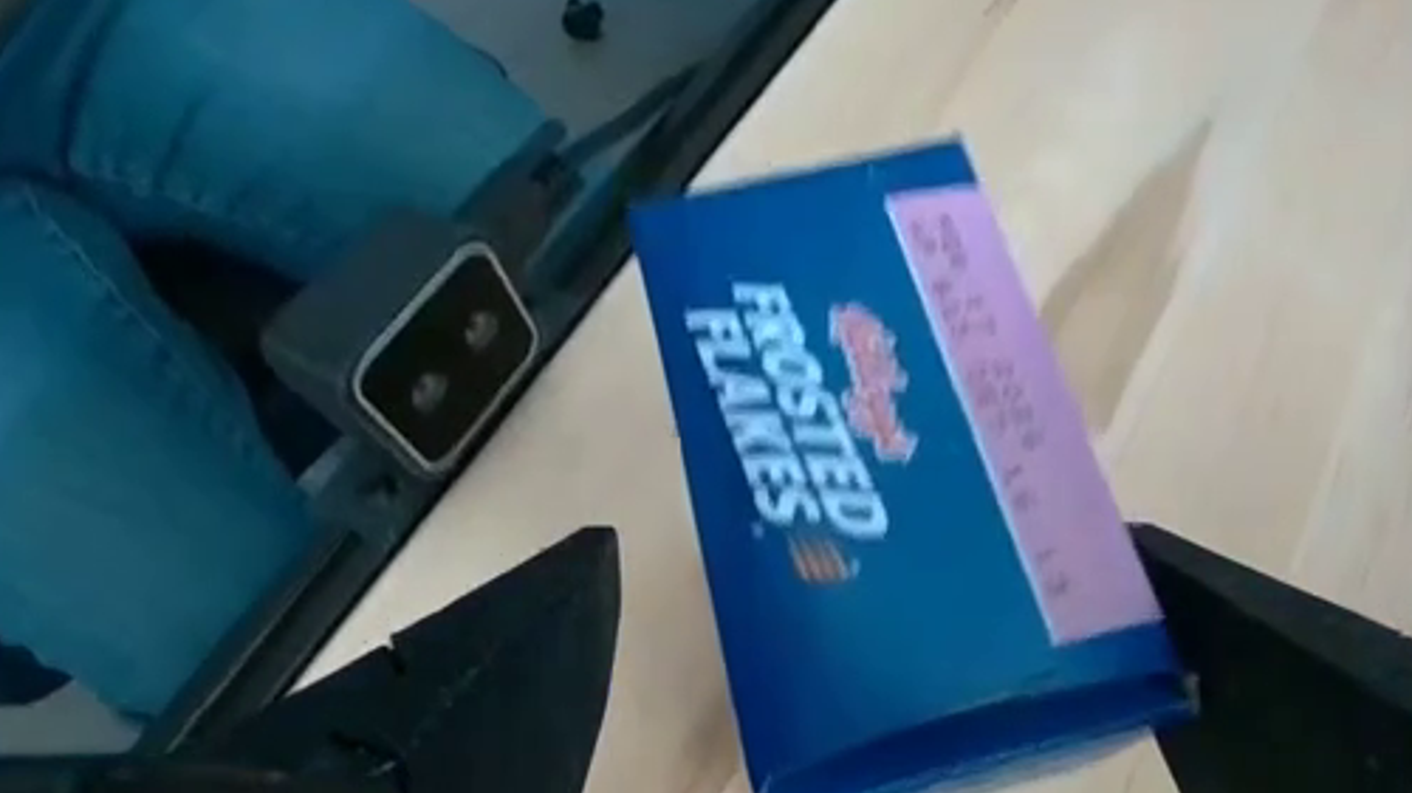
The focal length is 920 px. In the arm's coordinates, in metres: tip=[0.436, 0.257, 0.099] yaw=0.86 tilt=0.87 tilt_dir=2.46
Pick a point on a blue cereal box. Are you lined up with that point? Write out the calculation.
Blue cereal box: pixel (899, 472)
Spot straight below the gripper: (877, 559)
Gap right in the picture ≈ 0.001 m
Gap up in the picture ≈ 0.002 m
Picture right, in the arm's axes = (cos(yaw), sin(yaw)) = (cos(0.86), sin(0.86)) = (0.652, 0.758)
Picture up, in the arm's axes = (-sin(yaw), cos(yaw)) = (-0.758, 0.652)
Move = gap right × picture right + gap up × picture up = 0.001 × (0.652, 0.758) + 0.002 × (-0.758, 0.652) = (-0.001, 0.002) m
Goal = tip + move = (0.436, 0.257) + (-0.001, 0.002) = (0.435, 0.259) m
Length of the move = √((-0.001)² + 0.002²) = 0.002 m
Lined up (within 0.02 m)? 0.002 < 0.02, so yes
